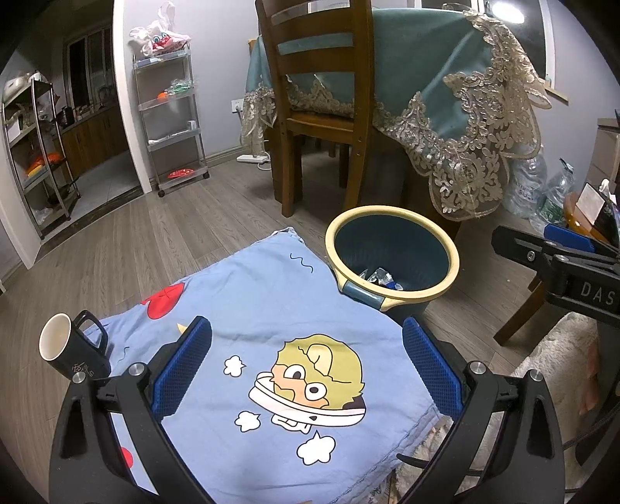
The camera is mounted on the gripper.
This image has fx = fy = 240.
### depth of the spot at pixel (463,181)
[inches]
Approx. 15.8 inches

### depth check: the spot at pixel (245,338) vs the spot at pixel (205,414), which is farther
The spot at pixel (245,338)

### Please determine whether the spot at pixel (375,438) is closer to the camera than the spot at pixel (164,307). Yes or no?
Yes

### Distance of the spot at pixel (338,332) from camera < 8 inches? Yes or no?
No

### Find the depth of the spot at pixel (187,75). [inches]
Approx. 37.3 inches

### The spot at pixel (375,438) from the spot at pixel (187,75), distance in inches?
Approx. 64.0 inches

